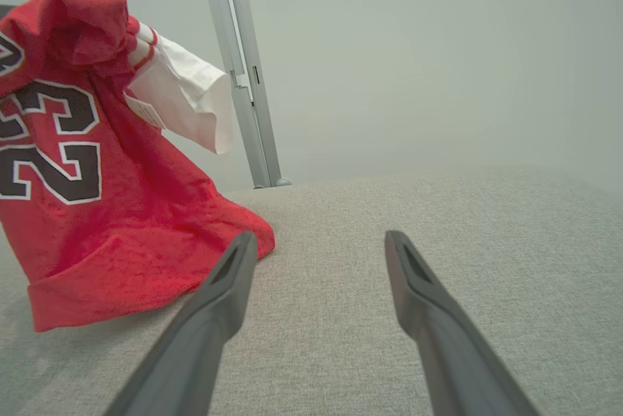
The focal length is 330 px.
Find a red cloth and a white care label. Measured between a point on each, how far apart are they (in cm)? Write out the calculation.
Red cloth: at (121, 221), depth: about 25.8 cm
White care label: at (144, 110), depth: about 24.4 cm
Difference in the image plane: about 8.9 cm
Depth difference = 25.8 - 24.4 = 1.4 cm
Straight-line distance = sqrt(difference in the image plane^2 + depth difference^2) = sqrt(8.9^2 + 1.4^2) = 9.0 cm
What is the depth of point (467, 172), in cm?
45.1
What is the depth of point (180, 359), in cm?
6.6
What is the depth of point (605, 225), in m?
0.316
